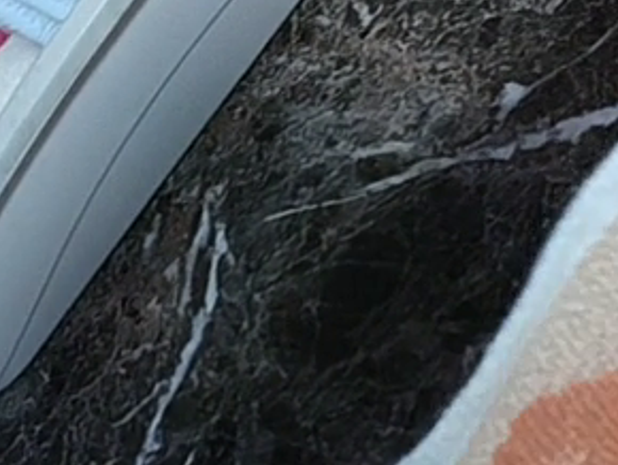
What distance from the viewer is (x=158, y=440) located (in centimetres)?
21.2

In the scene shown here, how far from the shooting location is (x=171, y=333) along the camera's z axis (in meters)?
0.22

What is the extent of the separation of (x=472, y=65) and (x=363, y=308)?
0.07 meters

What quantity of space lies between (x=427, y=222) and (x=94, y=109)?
9.0 centimetres

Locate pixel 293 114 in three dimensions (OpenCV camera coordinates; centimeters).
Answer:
(-0.5, -3.6, 22.0)

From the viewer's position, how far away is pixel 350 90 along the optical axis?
8.35 inches

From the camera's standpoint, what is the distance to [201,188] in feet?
0.75

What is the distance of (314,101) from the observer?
0.713ft

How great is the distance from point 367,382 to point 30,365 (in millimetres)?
128

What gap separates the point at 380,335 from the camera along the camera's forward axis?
7.44 inches

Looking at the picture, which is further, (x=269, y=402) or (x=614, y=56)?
(x=269, y=402)

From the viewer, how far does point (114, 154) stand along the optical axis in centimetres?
19.3

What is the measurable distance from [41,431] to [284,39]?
0.15 m

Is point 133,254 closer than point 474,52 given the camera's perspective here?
No

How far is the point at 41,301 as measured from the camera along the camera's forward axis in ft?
0.70

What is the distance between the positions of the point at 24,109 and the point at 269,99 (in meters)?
0.09

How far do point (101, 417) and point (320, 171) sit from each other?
10.5cm

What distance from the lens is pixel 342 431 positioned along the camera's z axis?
0.19m

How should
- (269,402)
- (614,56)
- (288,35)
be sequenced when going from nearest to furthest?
(614,56)
(269,402)
(288,35)

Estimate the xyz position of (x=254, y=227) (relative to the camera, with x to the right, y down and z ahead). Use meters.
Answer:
(-0.016, -0.002, 0.215)

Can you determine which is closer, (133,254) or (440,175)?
(440,175)

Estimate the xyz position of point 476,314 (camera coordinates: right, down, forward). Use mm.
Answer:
(42, 20, 179)

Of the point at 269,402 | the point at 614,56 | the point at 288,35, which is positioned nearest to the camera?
the point at 614,56
